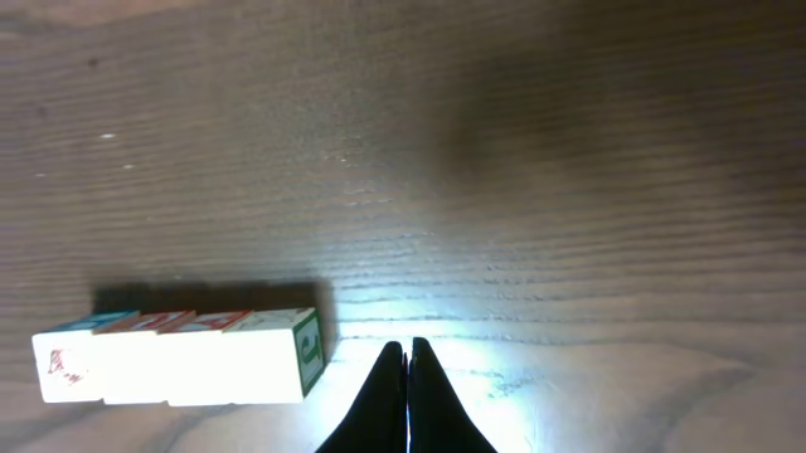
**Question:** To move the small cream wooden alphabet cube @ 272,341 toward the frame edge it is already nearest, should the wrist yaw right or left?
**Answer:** right

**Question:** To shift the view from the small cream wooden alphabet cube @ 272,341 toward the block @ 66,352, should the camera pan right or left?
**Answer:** left

